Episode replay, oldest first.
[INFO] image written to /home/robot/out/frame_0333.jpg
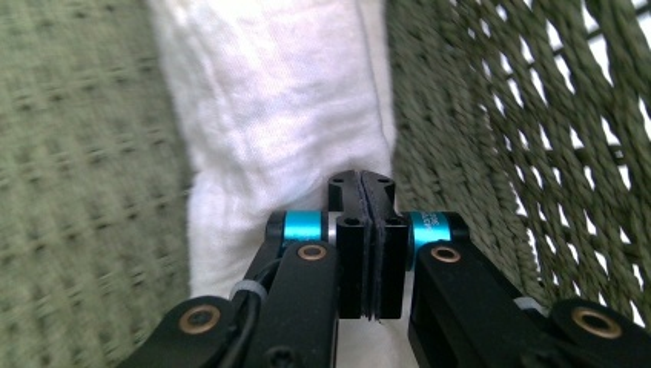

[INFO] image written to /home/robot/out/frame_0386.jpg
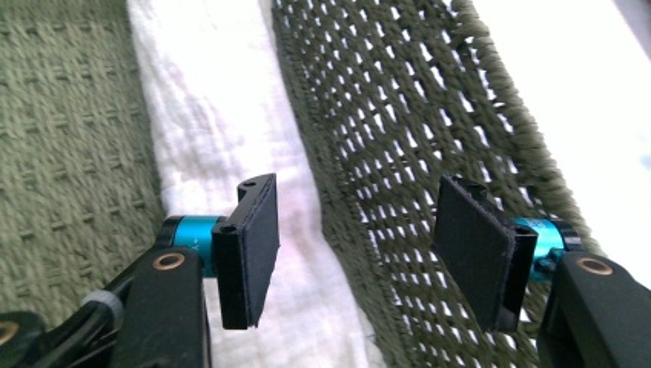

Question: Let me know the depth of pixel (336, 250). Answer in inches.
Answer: approximately 7.7 inches

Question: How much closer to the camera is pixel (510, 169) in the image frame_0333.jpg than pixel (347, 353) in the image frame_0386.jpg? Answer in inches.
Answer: 1.0 inches

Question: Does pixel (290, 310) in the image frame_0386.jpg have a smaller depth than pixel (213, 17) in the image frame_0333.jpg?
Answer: nope

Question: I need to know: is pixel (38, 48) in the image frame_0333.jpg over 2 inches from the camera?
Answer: yep

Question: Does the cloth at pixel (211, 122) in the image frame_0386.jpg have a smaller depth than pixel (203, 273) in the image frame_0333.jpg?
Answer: nope

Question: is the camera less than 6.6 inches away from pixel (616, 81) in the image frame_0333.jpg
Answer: yep

